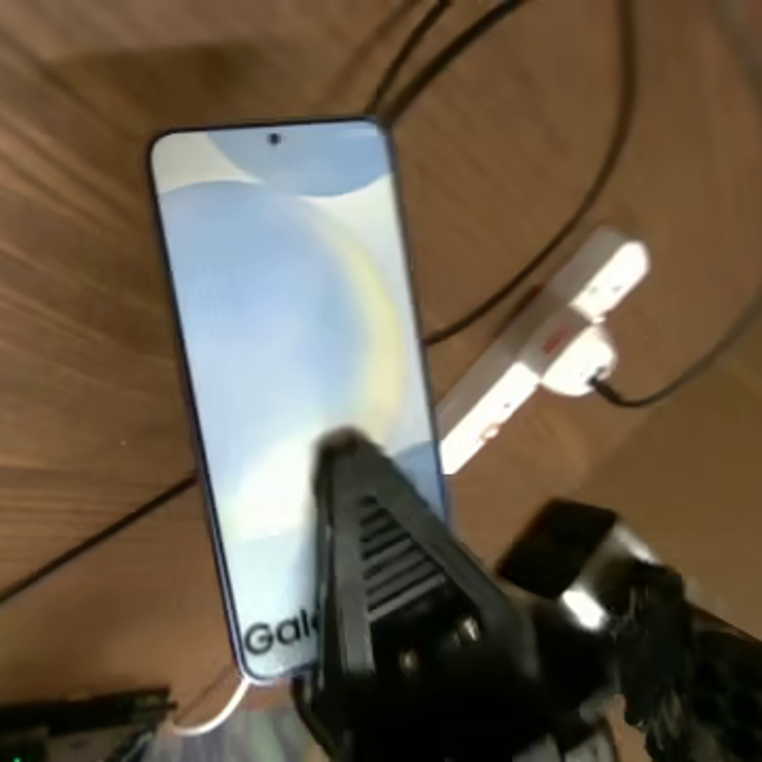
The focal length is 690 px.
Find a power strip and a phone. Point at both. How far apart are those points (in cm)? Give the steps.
Power strip: at (551, 350), depth ≈ 43.2 cm
Phone: at (274, 191), depth ≈ 19.3 cm
Offset across the image ≈ 16.5 cm
Depth offset = 43.2 − 19.3 = 23.9 cm
Distance = √(offset across the image² + depth offset²) = √(16.5² + 23.9²) = 29.0 cm
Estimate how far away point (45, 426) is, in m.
0.310
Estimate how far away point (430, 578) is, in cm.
20.7
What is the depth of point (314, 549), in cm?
20.1
